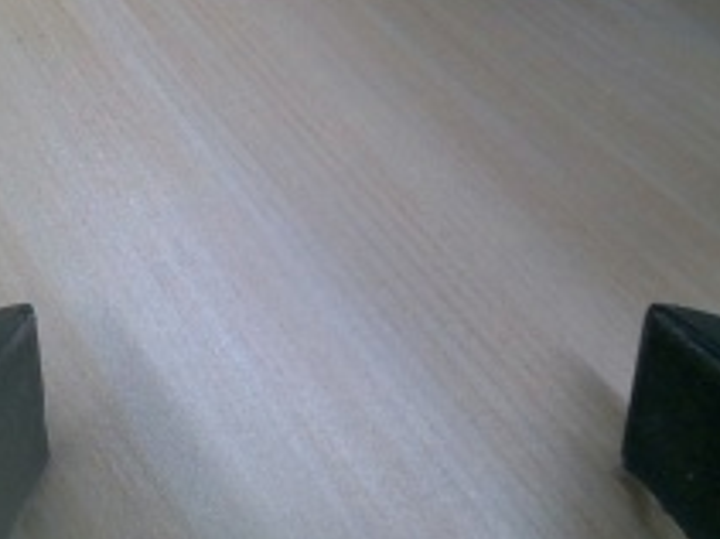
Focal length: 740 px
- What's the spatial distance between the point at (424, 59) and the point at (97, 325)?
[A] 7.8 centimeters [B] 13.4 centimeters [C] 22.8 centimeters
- A
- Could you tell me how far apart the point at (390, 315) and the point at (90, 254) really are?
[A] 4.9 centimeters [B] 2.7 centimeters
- A
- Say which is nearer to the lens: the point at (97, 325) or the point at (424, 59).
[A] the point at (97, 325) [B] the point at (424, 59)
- A
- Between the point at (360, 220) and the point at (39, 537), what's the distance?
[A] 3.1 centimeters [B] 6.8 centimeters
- B
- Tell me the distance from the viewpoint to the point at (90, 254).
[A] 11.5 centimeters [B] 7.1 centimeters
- A
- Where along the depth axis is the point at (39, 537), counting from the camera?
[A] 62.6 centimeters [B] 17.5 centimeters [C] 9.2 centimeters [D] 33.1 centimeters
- C
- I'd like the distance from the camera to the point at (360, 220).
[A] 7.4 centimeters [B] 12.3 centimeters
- B
